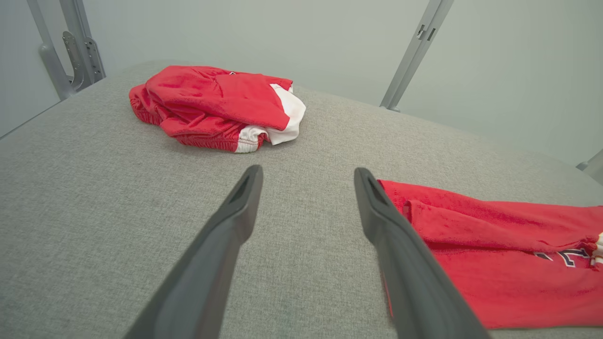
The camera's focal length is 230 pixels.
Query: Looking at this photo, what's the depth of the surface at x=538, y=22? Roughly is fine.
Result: 592 millimetres
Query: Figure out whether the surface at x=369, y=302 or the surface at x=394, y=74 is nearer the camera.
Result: The surface at x=369, y=302
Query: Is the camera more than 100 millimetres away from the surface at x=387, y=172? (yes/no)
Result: Yes
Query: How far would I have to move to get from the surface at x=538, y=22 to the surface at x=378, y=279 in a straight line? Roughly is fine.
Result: 865 millimetres
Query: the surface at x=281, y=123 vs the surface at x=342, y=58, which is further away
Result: The surface at x=342, y=58
